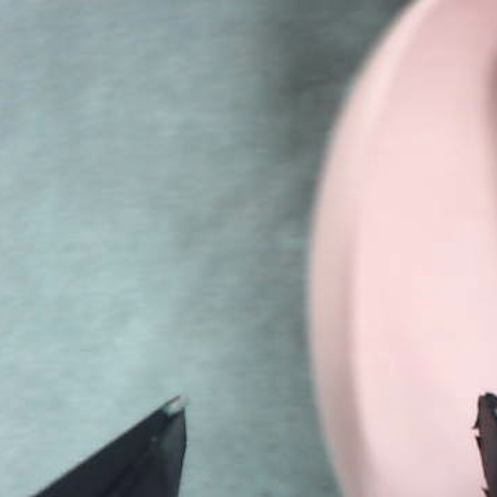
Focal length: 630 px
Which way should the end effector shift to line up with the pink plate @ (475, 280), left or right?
right

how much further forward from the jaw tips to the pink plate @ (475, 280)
roughly 12.2 centimeters

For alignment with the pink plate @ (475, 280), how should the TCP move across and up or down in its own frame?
5.4 centimeters right, 2.0 centimeters down

